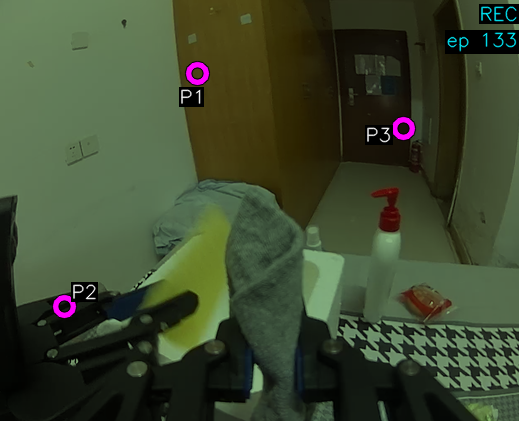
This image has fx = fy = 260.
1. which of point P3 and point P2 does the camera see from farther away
point P3
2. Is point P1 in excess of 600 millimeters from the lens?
yes
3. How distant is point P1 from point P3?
2975 millimeters
